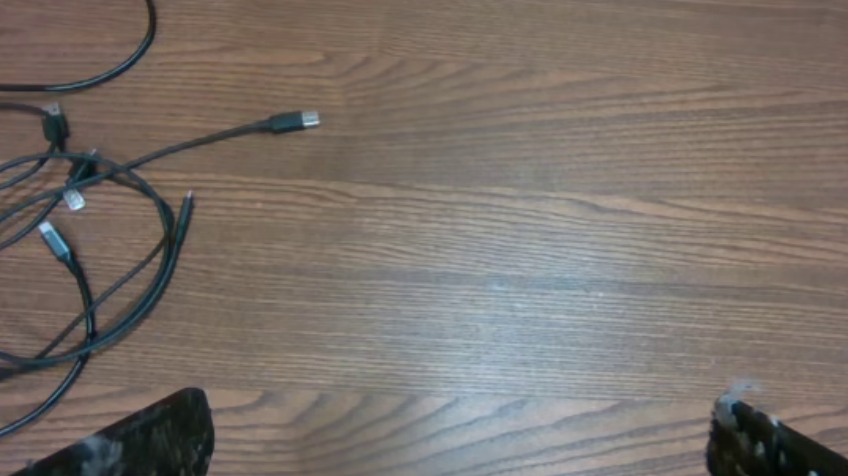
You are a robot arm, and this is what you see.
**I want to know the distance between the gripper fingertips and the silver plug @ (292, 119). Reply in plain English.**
The gap between the jaw tips and the silver plug @ (292, 119) is about 37.3 cm.

